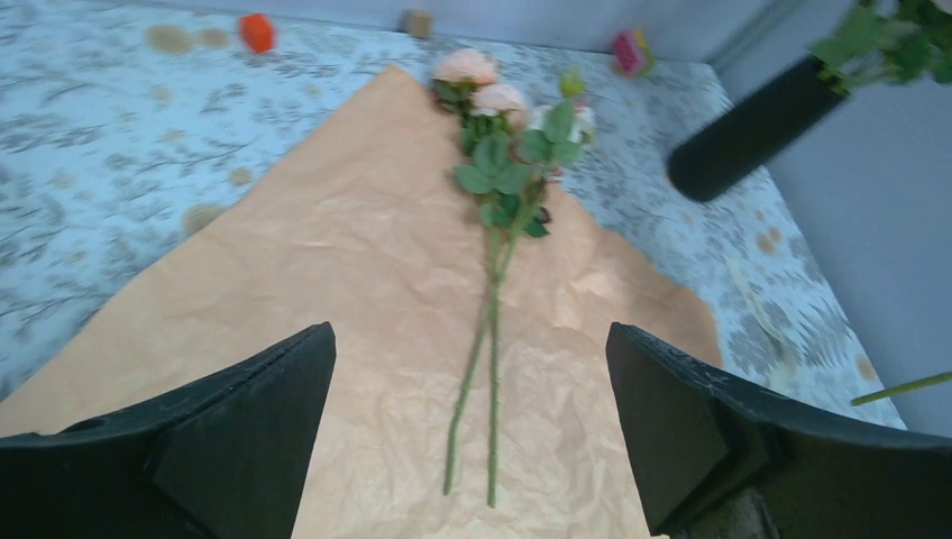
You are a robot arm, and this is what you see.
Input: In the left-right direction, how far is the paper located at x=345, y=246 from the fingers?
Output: Approximately 0.123 meters left.
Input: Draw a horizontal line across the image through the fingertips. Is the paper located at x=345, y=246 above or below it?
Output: In the image, the paper located at x=345, y=246 is above the fingertips.
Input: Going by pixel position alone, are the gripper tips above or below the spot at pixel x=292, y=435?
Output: The gripper tips appear above the spot at pixel x=292, y=435 in the photo.
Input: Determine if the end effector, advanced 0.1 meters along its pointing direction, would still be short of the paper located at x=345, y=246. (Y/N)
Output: Y
